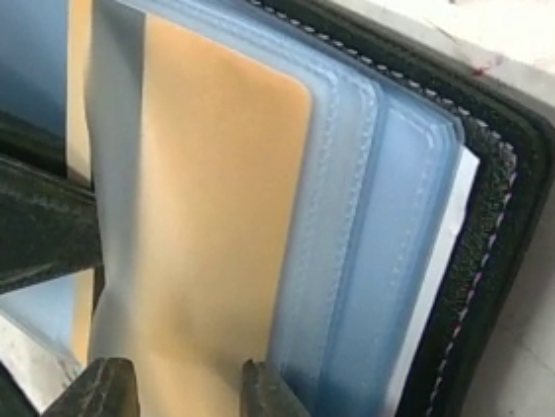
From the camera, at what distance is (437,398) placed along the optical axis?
12.4cm

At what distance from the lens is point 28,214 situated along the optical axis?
156 mm

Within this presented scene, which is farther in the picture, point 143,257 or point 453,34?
point 143,257

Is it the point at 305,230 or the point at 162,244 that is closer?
the point at 305,230

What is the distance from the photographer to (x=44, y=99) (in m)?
0.169

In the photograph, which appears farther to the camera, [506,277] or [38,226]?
[38,226]

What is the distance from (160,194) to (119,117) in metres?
0.016

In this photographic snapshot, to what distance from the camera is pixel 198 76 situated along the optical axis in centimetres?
13.7

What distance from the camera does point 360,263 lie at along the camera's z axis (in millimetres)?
126

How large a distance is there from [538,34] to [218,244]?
61 mm

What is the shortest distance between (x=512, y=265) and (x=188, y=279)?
0.198 ft

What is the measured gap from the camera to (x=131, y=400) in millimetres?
134

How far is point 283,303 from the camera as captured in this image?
13.8 centimetres

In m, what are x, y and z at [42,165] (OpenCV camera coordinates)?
(-0.046, -0.008, 0.164)

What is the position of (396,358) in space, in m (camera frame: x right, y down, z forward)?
(0.017, 0.022, 0.126)

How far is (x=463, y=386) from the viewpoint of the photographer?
0.404 ft

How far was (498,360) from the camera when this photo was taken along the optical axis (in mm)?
124

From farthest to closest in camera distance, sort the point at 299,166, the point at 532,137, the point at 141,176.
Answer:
1. the point at 141,176
2. the point at 299,166
3. the point at 532,137

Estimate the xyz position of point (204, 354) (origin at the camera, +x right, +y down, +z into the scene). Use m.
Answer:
(-0.014, 0.027, 0.155)

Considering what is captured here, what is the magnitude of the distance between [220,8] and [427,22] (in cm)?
3.3

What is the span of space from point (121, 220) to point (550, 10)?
0.277ft

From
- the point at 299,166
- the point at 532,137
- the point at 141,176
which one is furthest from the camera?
the point at 141,176

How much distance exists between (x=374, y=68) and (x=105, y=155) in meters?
0.058
